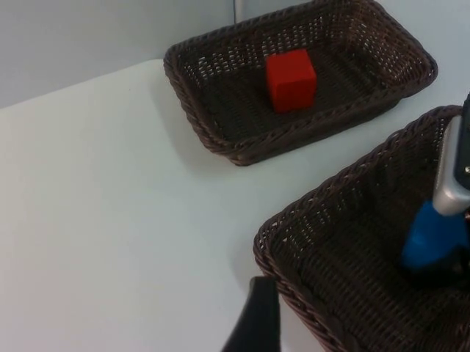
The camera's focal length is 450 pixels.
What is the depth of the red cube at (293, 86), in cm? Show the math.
Actual span ≈ 6.9 cm
Edges: (286, 52), (298, 108)
Apparent span = sqrt((298 - 286)^2 + (108 - 52)^2) = 57 px
Depth = focal length * actual span / apparent span = 450 * 6.9 / 57 = 54.5 cm
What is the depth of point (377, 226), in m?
0.478
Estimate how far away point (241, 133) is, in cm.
55.3
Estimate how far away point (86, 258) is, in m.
0.486
